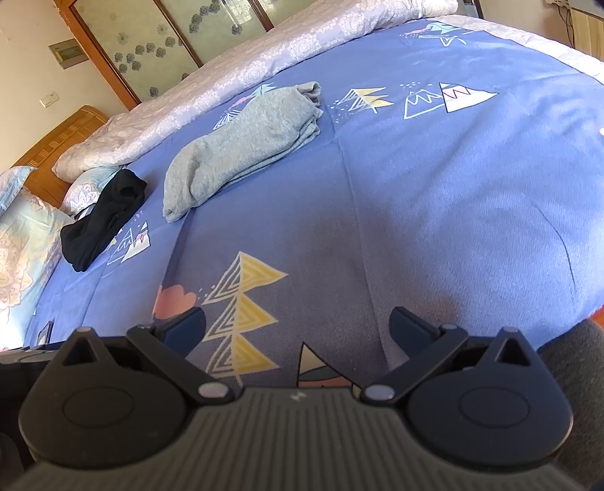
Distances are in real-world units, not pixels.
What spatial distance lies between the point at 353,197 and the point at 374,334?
0.136 m

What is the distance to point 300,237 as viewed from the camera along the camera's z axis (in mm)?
253

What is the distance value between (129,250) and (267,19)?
2121 millimetres

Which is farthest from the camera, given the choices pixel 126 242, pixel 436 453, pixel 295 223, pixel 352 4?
pixel 352 4

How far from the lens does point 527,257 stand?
0.444 ft

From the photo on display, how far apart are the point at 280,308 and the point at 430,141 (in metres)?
0.229

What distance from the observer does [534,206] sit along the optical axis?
0.498ft

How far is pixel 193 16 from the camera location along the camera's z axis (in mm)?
1557

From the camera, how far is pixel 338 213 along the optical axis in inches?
9.90

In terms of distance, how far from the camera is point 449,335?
0.078 meters

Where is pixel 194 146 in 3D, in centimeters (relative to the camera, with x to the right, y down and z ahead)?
(-17.1, -15.9, 43.1)

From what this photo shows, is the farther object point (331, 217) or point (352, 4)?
point (352, 4)

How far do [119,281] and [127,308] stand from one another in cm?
8.9

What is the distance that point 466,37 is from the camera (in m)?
0.422

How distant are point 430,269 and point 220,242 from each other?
224 mm

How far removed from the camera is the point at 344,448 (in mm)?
39

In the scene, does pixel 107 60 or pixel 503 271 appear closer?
pixel 503 271

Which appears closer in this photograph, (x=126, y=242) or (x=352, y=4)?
(x=126, y=242)

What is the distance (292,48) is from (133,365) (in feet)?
3.038

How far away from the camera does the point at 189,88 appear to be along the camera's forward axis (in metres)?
1.123

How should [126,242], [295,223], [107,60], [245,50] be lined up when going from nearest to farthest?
[295,223] → [126,242] → [245,50] → [107,60]

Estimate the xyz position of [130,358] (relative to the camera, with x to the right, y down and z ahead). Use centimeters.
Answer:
(-5.4, 3.8, 7.3)

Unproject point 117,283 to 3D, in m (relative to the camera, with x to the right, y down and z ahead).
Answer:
(-0.289, 0.069, 0.382)
